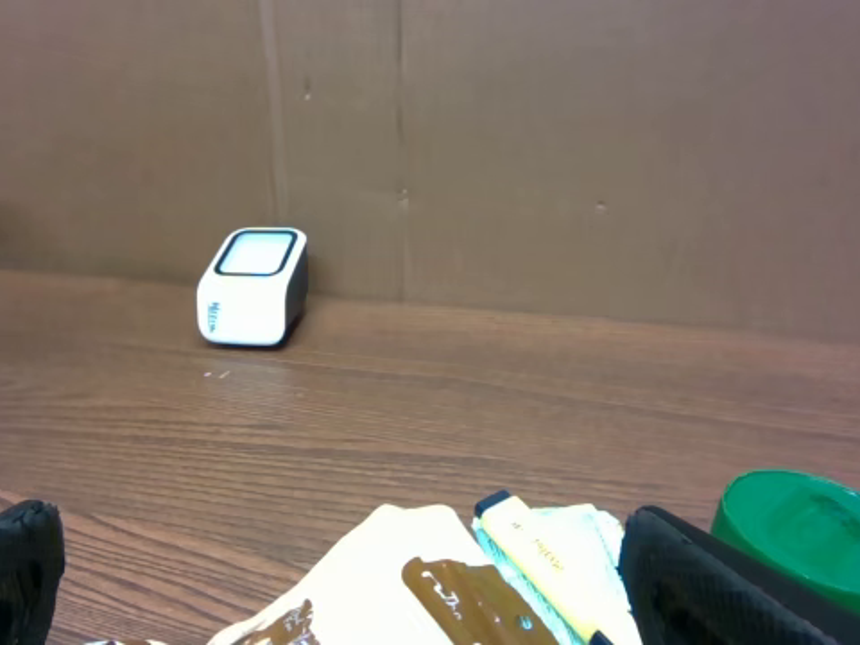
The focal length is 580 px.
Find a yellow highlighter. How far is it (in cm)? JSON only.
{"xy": [527, 543], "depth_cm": 28.5}
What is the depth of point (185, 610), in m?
0.30
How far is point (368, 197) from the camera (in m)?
0.62
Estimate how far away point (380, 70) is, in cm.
56.4
